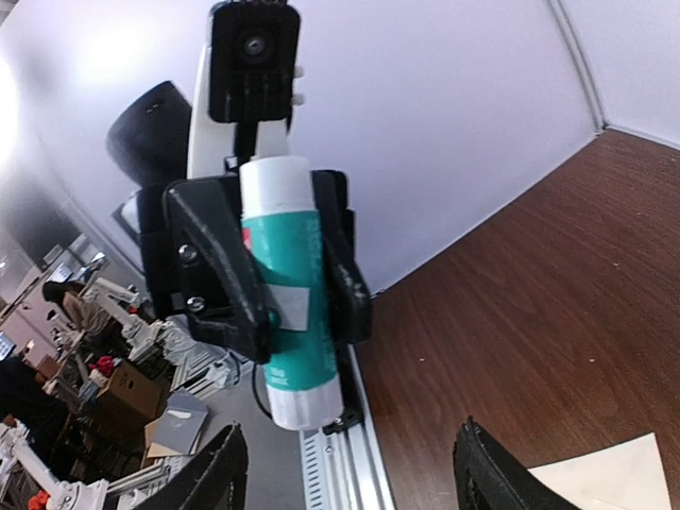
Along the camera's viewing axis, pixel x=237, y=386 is 735 millimetres out.
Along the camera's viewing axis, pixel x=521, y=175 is 677 millimetres out.
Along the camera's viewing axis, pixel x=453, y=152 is 647 millimetres out.
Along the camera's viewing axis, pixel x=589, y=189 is 533 millimetres out.
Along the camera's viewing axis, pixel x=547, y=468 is 289 millimetres out.
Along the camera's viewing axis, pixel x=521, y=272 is 512 millimetres out.
